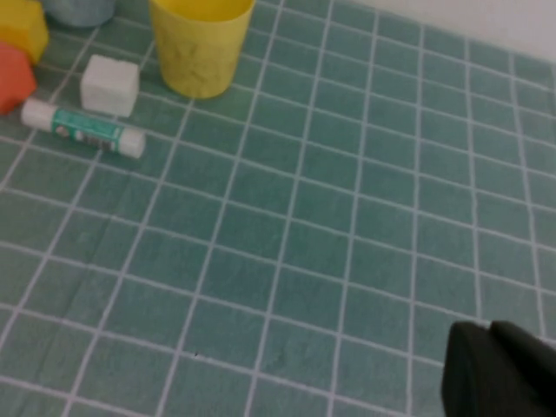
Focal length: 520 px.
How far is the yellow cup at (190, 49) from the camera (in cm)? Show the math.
True size ≈ 6.7 cm
Endpoints: (155, 49), (241, 49)
Size in the image = 241 − 155 = 86 px
Distance = focal length × true size / size in the image = 520 × 6.7 / 86 = 40.5 cm
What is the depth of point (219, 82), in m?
0.431
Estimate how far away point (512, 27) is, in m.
0.572
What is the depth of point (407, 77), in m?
0.526
